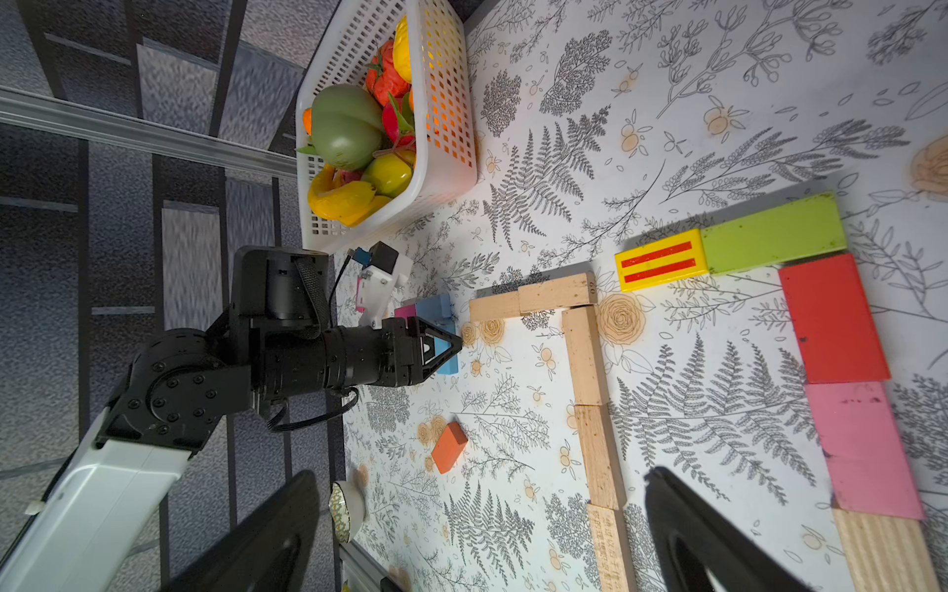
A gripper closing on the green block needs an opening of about 3 centimeters.
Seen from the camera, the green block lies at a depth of 18 centimeters.
